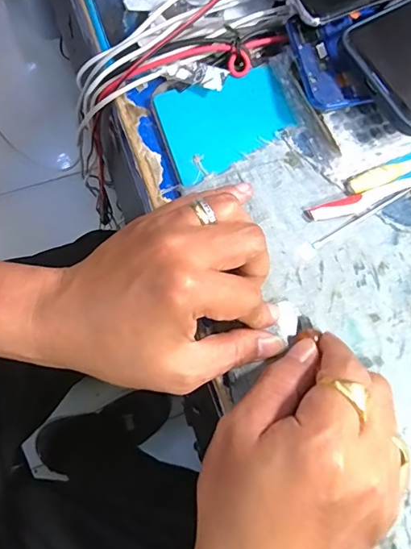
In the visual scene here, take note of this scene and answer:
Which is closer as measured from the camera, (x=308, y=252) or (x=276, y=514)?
(x=276, y=514)

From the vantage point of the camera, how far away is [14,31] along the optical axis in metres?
1.114

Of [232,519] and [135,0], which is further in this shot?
[135,0]

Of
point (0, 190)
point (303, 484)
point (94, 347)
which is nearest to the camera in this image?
point (303, 484)

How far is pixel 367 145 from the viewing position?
0.302 m

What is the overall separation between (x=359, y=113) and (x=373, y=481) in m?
0.210

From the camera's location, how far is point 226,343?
0.268m

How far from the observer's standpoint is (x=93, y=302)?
24.4 cm

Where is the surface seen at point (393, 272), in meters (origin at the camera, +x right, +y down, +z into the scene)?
(0.119, -0.003, 0.313)

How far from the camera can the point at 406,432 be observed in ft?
0.985

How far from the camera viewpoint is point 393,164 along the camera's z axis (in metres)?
0.314

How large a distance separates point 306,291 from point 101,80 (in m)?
0.202

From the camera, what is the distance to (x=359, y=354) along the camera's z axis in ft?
0.987

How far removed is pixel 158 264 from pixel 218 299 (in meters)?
0.035

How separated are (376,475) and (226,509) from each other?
0.228ft

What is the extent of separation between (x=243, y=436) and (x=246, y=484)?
21 millimetres

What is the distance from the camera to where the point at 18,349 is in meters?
0.253

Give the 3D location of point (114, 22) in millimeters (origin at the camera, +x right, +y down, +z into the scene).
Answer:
(-66, -186, 310)

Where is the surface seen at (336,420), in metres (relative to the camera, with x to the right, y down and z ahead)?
(0.057, 0.064, 0.225)

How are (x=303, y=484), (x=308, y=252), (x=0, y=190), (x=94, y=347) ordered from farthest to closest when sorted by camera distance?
(x=0, y=190) > (x=308, y=252) > (x=94, y=347) > (x=303, y=484)

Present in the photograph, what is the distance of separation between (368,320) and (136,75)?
8.72 inches

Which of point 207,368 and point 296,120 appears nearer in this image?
point 207,368

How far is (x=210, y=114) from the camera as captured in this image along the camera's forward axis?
304mm
